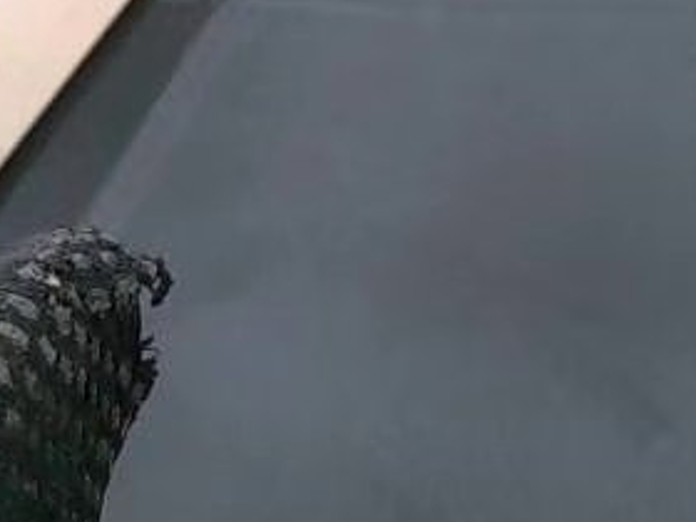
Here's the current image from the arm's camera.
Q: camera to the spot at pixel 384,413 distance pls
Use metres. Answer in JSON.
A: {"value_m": 0.217}
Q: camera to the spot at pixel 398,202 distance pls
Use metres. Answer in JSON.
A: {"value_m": 0.256}
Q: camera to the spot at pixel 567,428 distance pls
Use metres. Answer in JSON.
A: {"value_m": 0.210}
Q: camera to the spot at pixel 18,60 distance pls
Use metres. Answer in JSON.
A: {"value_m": 0.265}
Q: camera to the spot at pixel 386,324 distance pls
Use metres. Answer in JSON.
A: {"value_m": 0.232}
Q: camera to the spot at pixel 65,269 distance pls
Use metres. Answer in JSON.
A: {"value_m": 0.086}
